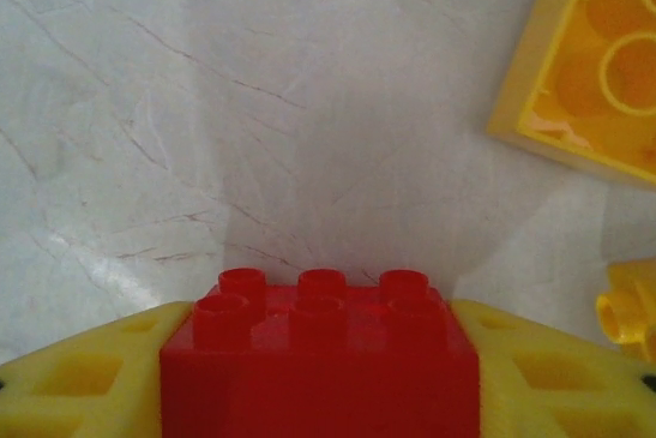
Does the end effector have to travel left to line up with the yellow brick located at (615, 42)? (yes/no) no
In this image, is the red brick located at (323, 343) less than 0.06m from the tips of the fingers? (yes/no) yes
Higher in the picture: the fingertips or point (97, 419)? In the picture, the fingertips appear higher than point (97, 419).
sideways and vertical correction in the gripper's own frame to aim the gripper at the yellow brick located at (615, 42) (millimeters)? The gripper should go 47mm right and 55mm up.
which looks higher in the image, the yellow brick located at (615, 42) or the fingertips The yellow brick located at (615, 42) is higher in the image.
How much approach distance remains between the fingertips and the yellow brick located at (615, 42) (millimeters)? The yellow brick located at (615, 42) is 7mm ahead.
